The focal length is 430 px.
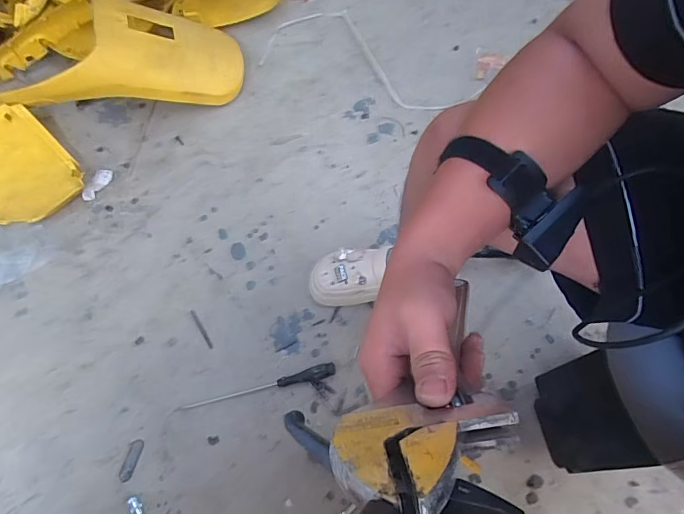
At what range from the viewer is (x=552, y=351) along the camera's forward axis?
84.9cm

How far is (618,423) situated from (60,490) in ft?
2.997

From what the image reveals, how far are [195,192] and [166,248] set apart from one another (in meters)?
0.150

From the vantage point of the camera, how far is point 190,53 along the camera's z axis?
1.043 m

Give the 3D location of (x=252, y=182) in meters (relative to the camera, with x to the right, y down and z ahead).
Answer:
(-0.213, -0.176, 1.017)

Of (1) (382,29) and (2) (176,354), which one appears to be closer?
(2) (176,354)

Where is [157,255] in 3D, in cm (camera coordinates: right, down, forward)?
(-40.4, -0.4, 94.1)

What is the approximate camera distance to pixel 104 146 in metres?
1.056

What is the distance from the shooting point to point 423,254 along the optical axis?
31.3 centimetres

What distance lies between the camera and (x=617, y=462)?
60.6 centimetres

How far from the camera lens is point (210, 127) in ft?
3.553

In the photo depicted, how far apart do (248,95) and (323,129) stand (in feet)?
0.712

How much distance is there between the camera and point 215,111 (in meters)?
1.094

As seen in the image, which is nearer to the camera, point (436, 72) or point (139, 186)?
point (139, 186)

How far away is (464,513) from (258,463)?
670 mm

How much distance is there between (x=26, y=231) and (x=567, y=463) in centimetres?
117.1

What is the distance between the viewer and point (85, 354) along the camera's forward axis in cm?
86.4

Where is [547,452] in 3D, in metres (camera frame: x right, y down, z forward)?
(0.371, 0.353, 0.776)

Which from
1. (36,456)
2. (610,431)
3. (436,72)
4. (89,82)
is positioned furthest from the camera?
(436,72)

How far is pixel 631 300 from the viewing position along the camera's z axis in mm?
462

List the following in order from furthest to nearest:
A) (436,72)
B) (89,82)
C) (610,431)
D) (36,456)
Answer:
(436,72) > (89,82) > (36,456) > (610,431)

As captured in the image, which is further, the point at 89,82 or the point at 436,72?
the point at 436,72

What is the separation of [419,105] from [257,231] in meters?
0.530
